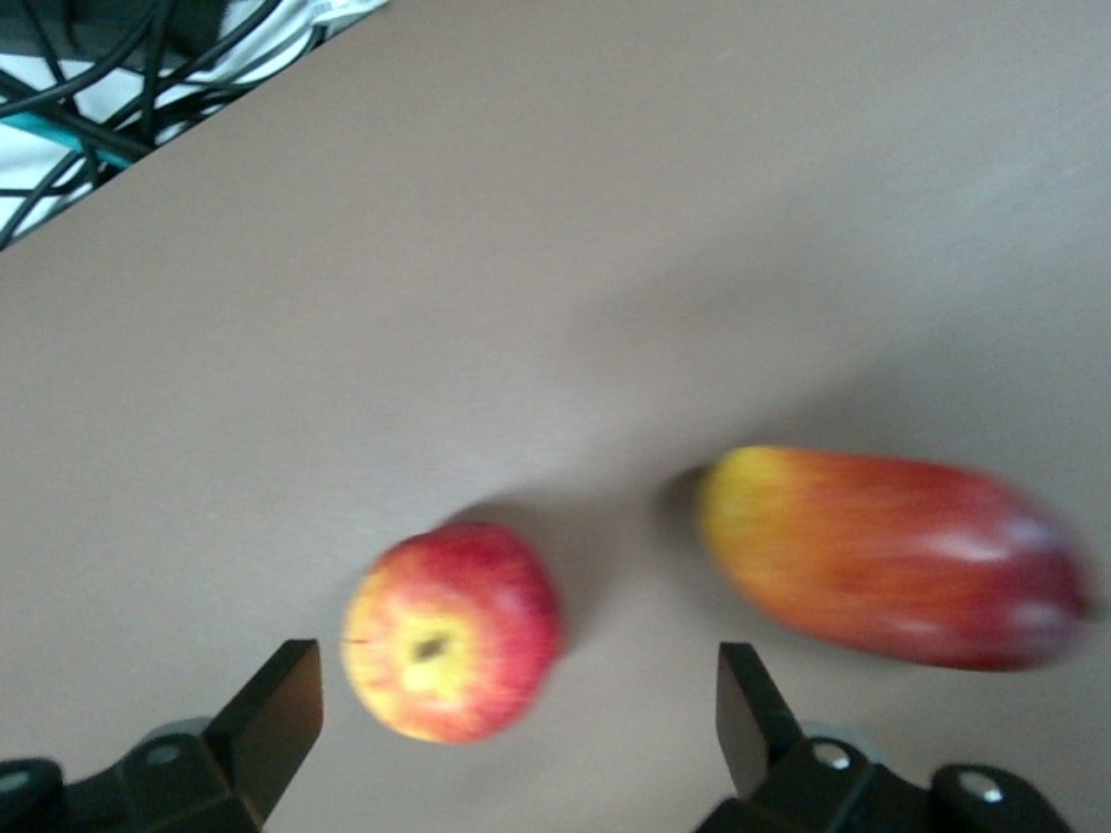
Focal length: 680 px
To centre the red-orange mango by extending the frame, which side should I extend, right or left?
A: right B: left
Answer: A
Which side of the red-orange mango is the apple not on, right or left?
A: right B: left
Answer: A
